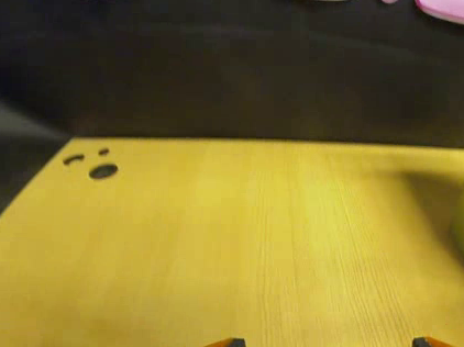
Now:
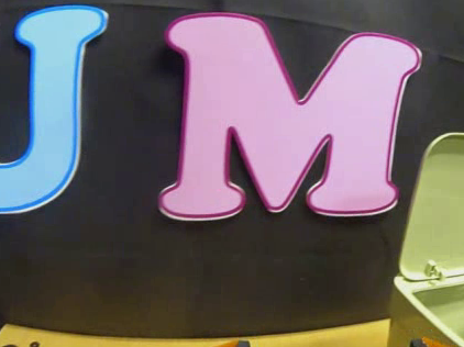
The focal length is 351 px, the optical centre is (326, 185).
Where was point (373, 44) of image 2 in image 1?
out of view
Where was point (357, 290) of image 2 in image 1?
[442, 107]
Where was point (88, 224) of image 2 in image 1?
[205, 2]
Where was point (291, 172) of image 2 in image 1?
out of view
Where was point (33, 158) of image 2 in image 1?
out of view
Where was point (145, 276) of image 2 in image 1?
[250, 59]
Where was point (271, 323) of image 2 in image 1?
[357, 127]
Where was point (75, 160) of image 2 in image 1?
out of view
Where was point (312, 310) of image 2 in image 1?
[398, 119]
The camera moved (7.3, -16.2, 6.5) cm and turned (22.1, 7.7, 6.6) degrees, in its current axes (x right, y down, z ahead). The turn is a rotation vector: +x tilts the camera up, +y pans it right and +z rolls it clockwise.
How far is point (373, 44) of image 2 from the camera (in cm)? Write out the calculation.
Match in image 1: out of view, so can't triangulate
Depth ≈ 47.4 cm
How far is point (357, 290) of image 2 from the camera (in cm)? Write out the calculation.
Match in image 1: (442, 107)
Lens distortion: too large to triangulate
Depth ≈ 65.7 cm
